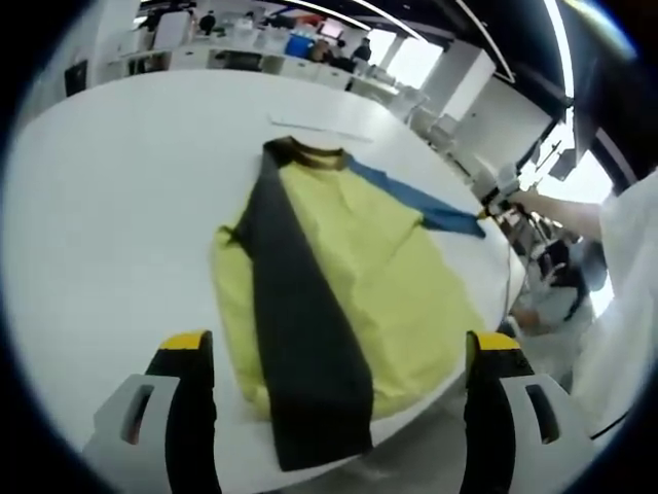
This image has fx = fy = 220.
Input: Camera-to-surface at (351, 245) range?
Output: It's roughly 10.9 inches from the lens.
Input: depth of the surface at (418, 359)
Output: 8.5 inches, roughly.
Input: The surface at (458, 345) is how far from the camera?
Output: That's 9.9 inches.
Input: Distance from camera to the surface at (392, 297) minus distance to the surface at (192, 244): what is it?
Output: 2.4 inches, approximately.
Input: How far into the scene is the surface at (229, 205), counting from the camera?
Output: That's 9.8 inches.
